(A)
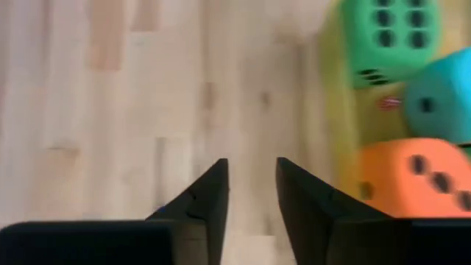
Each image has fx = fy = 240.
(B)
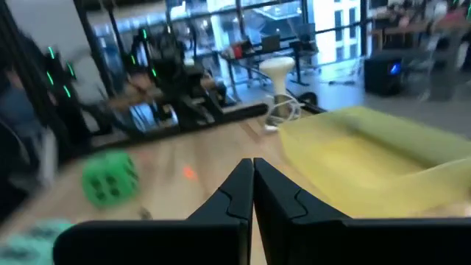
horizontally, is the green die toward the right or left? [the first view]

Right

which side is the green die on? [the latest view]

Left

